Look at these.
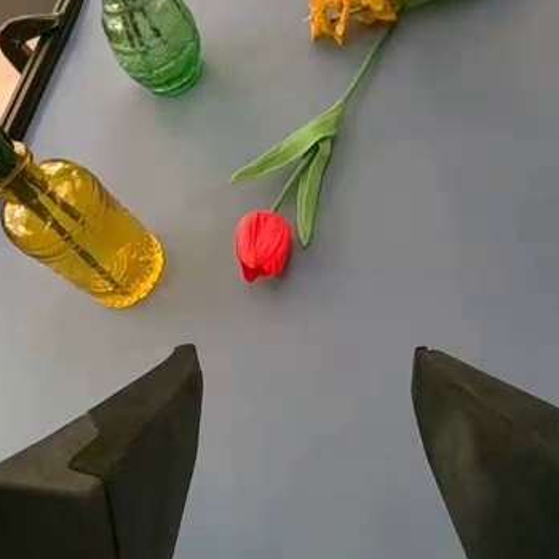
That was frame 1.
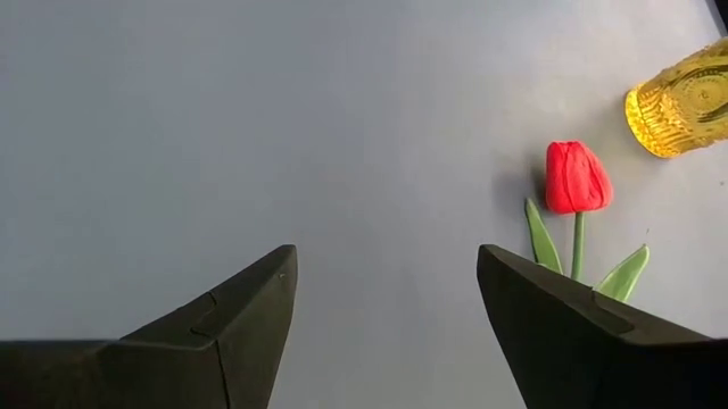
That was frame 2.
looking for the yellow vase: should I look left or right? Right
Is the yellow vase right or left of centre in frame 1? Left
